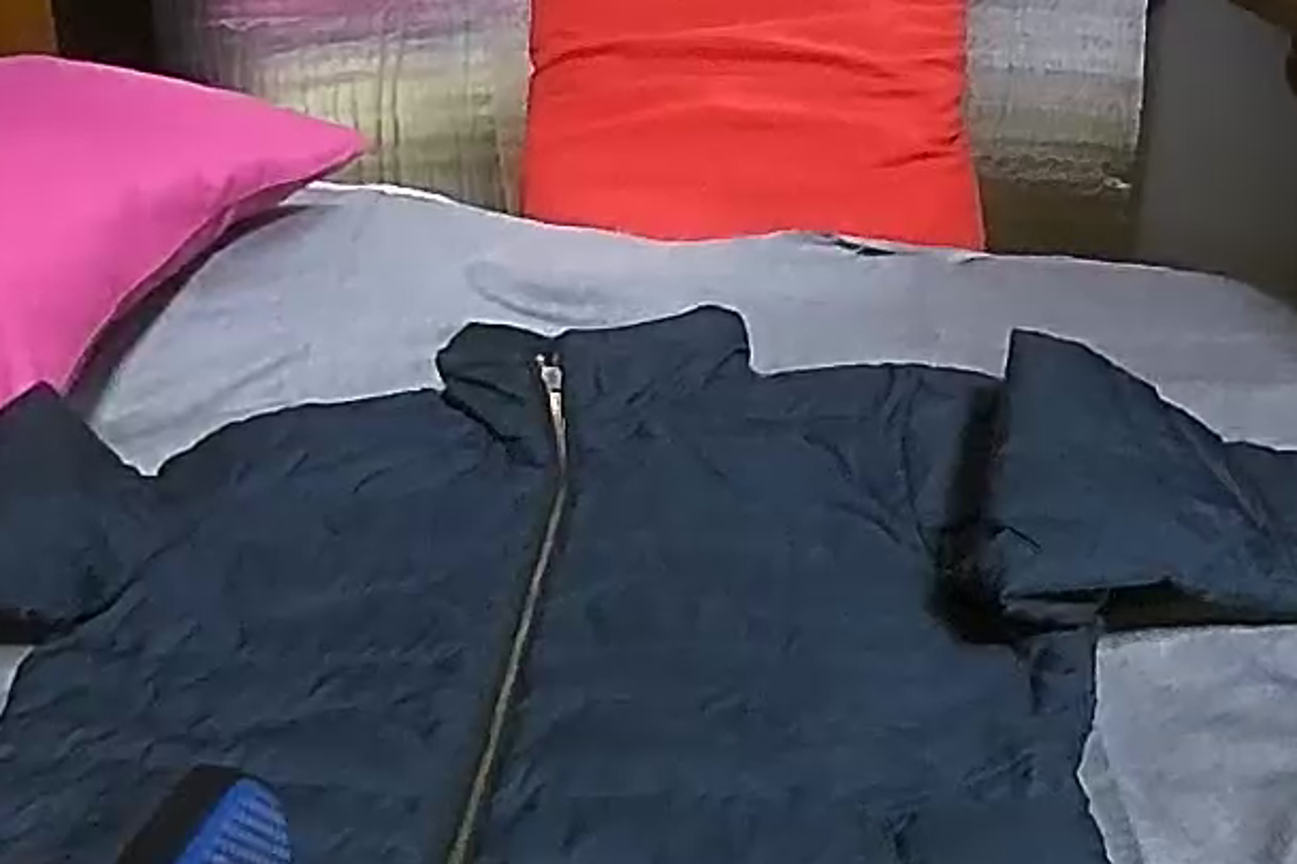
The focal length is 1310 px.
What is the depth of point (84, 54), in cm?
110.0
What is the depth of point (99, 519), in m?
0.58
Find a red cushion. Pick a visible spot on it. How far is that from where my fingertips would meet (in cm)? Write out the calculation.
Where the fingertips would meet: pixel (833, 748), depth ≈ 12.9 cm
Red cushion: pixel (722, 69), depth ≈ 111.6 cm
Ahead = object depth - fingertip depth = 111.6 - 12.9 = 98.7 cm
Right of the fingertips ≈ -8.8 cm
Down from the fingertips ≈ -31.3 cm
Straight-line distance = √(ahead² + right² + down²) = √(98.7² + (-8.8)² + (-31.3)²) = 103.9 cm
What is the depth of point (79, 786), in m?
0.44
